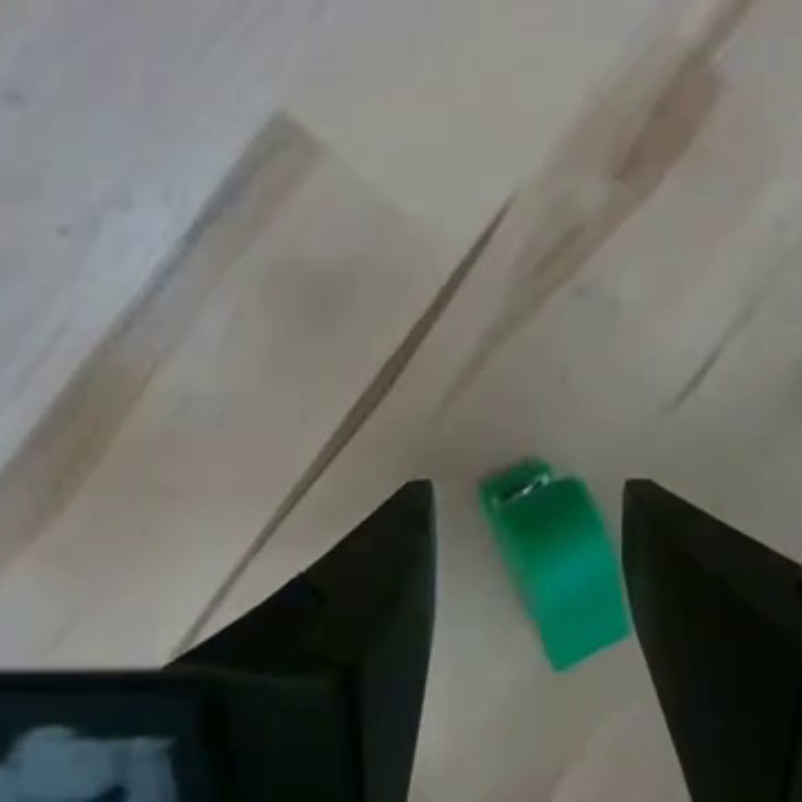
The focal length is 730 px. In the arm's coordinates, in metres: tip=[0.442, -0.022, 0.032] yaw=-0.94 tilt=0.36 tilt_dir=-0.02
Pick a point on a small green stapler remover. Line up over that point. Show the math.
Small green stapler remover: pixel (551, 566)
Going straight down, the gripper lands at: (489, 483)
Offset right in the image ≈ 0.008 m
Offset up in the image ≈ -0.013 m
Image right, in the arm's axes = (cos(yaw), sin(yaw)) = (cos(-0.94), sin(-0.94)) = (0.590, -0.808)
Image up, in the arm's axes = (-sin(yaw), cos(yaw)) = (0.808, 0.590)
Move = offset right * image right + offset up * image up = 0.008 * (0.590, -0.808) + (-0.013) * (0.808, 0.590) = (-0.006, -0.014) m
Goal = tip + move = (0.442, -0.022) + (-0.006, -0.014) = (0.436, -0.036) m
Distance to move = sqrt((-0.006)^2 + (-0.014)^2) = 0.015 m
Lined up already (within 0.02 m)? 0.015 < 0.02, so yes
